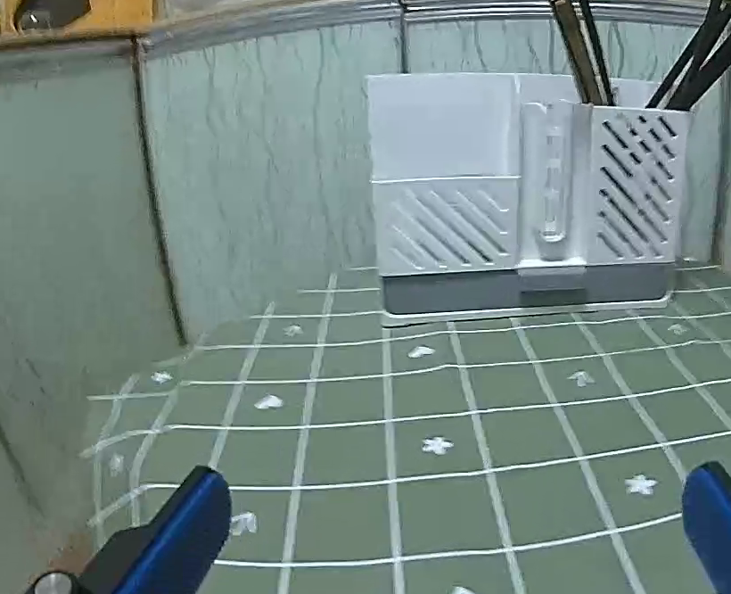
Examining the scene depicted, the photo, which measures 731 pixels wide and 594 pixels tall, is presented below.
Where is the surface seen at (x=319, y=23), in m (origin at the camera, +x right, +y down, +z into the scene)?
(-0.077, -0.390, 0.718)

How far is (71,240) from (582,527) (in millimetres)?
757

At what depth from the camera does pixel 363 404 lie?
32.7cm

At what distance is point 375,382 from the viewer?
1.136 feet

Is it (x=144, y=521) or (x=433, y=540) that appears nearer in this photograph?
(x=433, y=540)

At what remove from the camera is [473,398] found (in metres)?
0.319

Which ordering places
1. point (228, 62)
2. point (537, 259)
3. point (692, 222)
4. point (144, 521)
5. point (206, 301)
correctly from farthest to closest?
point (206, 301), point (228, 62), point (692, 222), point (537, 259), point (144, 521)

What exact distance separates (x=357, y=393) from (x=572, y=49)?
264 mm

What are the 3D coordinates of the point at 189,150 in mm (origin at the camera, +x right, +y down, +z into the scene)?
(-294, -239, 850)

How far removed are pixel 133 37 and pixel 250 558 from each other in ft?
2.843

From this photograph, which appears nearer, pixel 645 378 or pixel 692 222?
pixel 645 378

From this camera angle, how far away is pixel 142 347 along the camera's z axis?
898 mm

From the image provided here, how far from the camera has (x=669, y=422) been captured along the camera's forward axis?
0.271 m

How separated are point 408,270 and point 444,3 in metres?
0.471

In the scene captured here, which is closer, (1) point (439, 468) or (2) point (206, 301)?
(1) point (439, 468)

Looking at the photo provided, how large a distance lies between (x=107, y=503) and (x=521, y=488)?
0.777 ft

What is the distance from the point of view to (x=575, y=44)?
1.028 ft

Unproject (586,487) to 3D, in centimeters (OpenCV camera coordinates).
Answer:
(10.5, 9.2, 23.8)

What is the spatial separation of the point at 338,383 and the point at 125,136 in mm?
688

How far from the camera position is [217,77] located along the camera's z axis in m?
0.788

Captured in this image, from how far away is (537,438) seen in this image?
0.907 ft

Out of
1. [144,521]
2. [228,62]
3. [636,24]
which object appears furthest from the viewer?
[228,62]

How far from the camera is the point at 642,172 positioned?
0.361m
